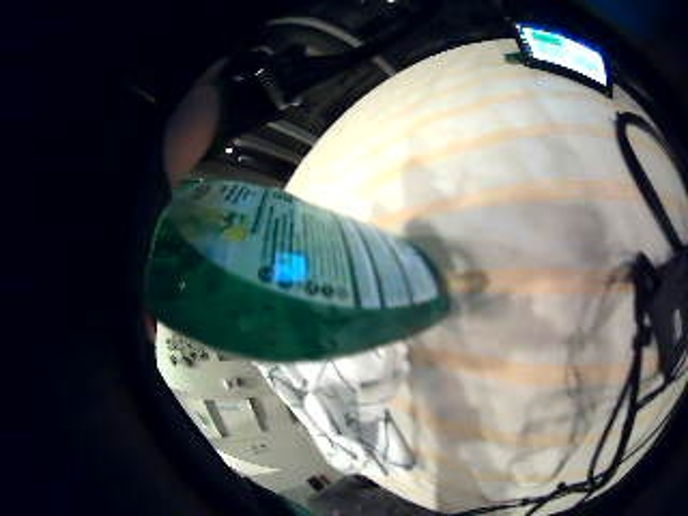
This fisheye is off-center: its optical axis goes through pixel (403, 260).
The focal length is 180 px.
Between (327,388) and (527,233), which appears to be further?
(327,388)

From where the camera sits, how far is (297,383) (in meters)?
0.20

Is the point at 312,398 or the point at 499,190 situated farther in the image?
the point at 312,398

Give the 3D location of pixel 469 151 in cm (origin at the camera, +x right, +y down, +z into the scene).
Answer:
(6.5, -10.7, 14.4)

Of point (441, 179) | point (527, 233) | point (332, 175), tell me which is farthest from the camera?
point (332, 175)

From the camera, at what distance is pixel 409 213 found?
0.17 m

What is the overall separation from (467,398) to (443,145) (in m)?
0.25

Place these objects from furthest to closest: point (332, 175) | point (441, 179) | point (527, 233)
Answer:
point (332, 175)
point (441, 179)
point (527, 233)

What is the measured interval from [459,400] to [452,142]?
9.74 inches

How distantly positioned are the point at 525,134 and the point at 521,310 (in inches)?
6.22

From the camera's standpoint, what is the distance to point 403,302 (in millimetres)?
87

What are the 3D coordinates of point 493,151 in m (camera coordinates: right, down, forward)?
(0.084, -0.101, 0.130)

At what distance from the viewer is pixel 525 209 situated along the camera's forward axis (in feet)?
0.36

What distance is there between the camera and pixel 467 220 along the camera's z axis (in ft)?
0.45

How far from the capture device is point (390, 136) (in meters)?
0.23

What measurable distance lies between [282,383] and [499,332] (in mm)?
374

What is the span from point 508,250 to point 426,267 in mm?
63

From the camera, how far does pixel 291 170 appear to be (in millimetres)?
1424

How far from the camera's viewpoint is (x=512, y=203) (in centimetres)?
11.6

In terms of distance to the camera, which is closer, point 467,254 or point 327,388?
point 467,254

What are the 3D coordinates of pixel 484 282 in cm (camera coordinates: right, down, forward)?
(6.0, 1.7, 12.1)

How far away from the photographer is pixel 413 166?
0.18 metres

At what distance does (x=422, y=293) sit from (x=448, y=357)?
0.07 m
